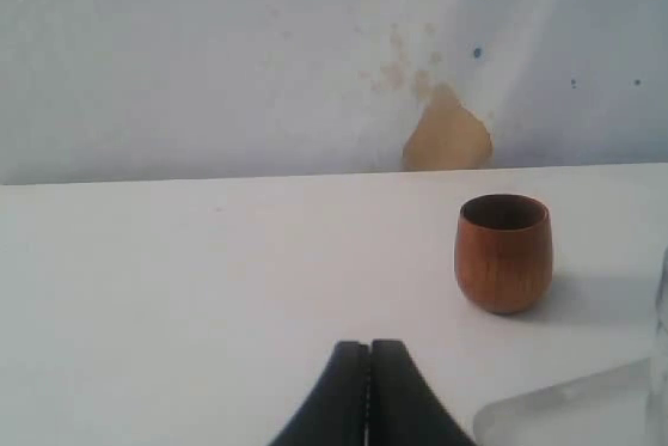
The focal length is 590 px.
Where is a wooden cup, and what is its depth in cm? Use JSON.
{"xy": [502, 251], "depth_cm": 41.4}
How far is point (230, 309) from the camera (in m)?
0.48
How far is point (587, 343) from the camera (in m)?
0.41
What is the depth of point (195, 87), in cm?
67.8
